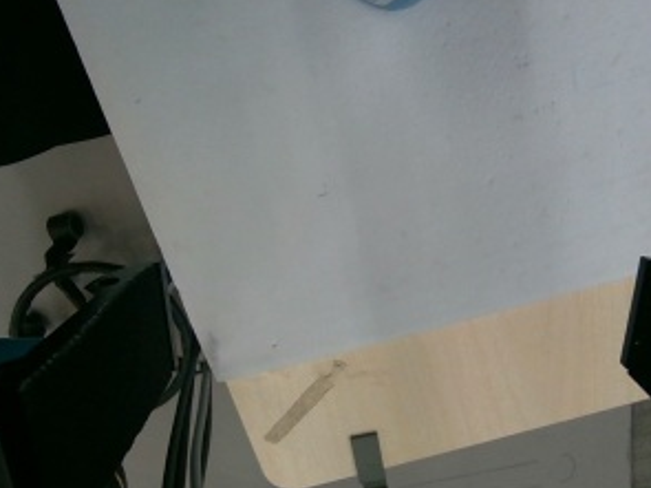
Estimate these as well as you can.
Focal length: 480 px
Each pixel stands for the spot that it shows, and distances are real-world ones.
What's the as-the-crow-flies distance from the spot at (87,102) to the spot at (427,184)?
~267 mm

The spot at (462,458): more than 1800 mm from the lens or not? Return a boolean.
false

How far away does the spot at (314,458) sit from the point where this was shot?
~360 mm

Quick one: depth of the spot at (204,80)?
~254 mm

Give me the depth of the spot at (239,398).
~341 mm

Does the spot at (504,73) fall at a range of less than 350 mm from the camera? Return a boolean.
true

Find the difference in distance from the camera, the spot at (87,102) versus the spot at (427,184).
~95 mm

